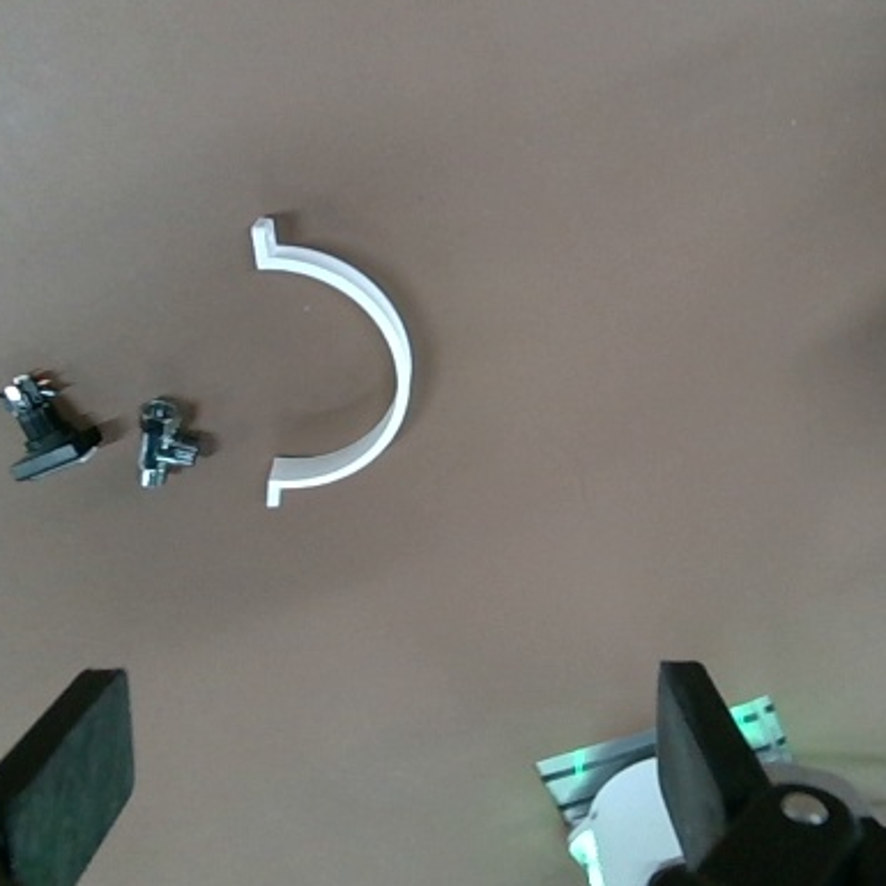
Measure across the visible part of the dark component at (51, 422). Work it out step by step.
True size ≈ 6.1 cm
Endpoints: (45, 379), (59, 470)
Size in the image = √((59 - 45)² + (470 - 379)²) = 92 px
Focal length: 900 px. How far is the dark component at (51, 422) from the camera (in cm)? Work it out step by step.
Distance from the camera = focal length · true size / size in the image = 900 · 6.1 / 92 = 59.7 cm
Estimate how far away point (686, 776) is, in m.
0.131
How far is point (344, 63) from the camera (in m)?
0.494
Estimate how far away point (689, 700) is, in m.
0.133
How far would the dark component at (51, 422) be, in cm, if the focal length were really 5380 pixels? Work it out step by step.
Distance from the camera = focal length · true size / size in the image = 5380 · 6.1 / 92 = 356.7 cm
